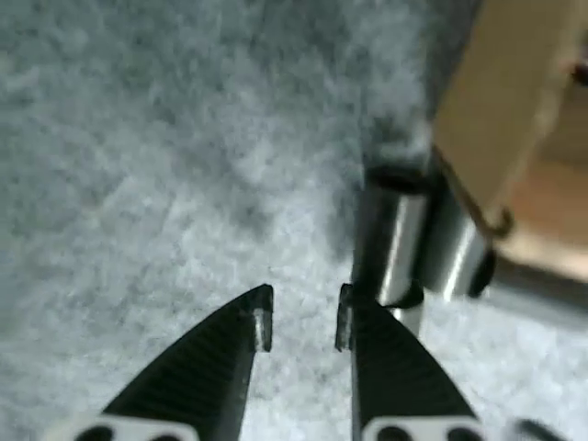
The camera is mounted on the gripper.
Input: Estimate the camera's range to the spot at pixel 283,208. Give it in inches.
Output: Roughly 5.0 in from the viewpoint.
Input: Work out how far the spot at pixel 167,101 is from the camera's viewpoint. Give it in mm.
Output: I'd estimate 117 mm.
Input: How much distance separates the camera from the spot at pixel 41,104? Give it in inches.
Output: It's about 4.7 in away.
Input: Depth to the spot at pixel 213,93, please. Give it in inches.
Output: Roughly 4.5 in from the viewpoint.
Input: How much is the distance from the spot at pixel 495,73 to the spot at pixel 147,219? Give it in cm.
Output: That's roughly 10.5 cm.
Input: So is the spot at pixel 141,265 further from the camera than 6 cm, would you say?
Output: yes
